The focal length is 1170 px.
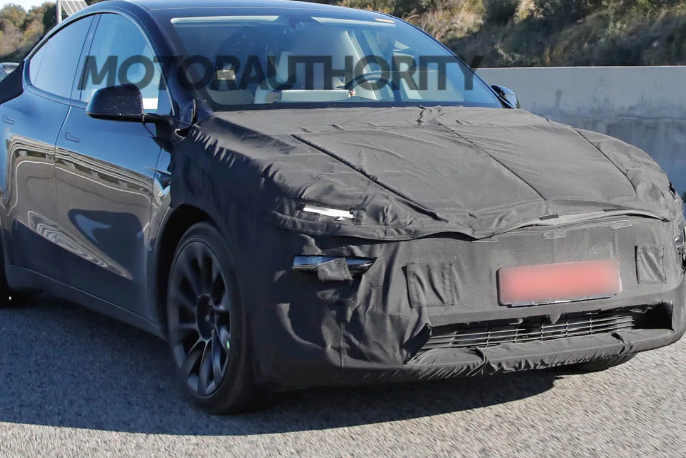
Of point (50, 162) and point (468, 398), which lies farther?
point (50, 162)

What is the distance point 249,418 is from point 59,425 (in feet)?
2.34

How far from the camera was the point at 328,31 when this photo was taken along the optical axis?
5524 mm

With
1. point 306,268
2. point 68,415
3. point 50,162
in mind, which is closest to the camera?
point 306,268

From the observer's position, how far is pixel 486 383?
191 inches

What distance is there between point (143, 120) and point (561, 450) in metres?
2.18

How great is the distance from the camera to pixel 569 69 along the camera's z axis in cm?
1371

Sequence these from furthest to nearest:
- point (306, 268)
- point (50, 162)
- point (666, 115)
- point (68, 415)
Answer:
point (666, 115) → point (50, 162) → point (68, 415) → point (306, 268)

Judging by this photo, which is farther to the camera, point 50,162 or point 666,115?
point 666,115

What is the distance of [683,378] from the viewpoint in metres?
4.88

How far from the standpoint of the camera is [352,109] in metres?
5.02

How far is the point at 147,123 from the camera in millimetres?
4984

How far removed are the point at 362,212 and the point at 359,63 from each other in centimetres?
168

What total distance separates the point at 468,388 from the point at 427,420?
0.44 m

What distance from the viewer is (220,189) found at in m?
4.25

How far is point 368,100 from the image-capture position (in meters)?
5.20

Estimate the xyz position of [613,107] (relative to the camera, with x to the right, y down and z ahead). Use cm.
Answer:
(303, -136, 1291)

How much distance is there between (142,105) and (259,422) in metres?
1.46

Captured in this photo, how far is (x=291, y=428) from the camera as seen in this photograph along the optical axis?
434cm

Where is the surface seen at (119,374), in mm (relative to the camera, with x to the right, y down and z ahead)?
(-970, 631, 5196)

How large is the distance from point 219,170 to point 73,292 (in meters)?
1.61

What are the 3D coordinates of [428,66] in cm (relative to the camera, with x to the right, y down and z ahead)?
(41, -79, 562)

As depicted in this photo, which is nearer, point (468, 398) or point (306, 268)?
point (306, 268)
